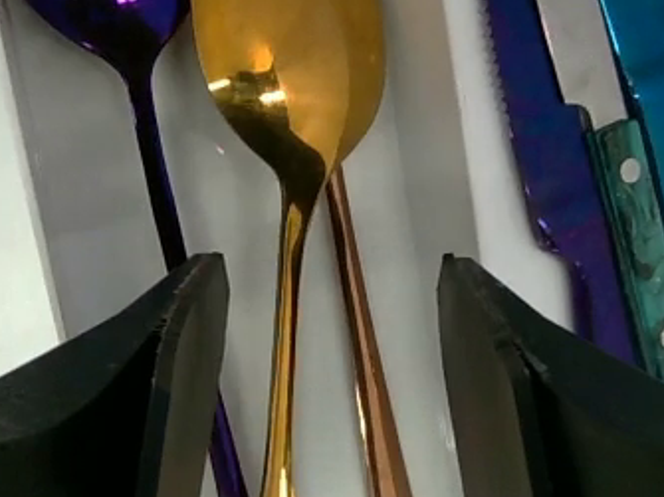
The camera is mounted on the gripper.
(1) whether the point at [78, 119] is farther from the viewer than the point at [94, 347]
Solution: Yes
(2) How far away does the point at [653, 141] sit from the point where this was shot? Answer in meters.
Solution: About 0.195 meters
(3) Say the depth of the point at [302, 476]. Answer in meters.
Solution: About 0.186 meters
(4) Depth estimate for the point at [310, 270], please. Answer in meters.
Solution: About 0.177 meters
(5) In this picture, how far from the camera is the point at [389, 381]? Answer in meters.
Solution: About 0.189 meters
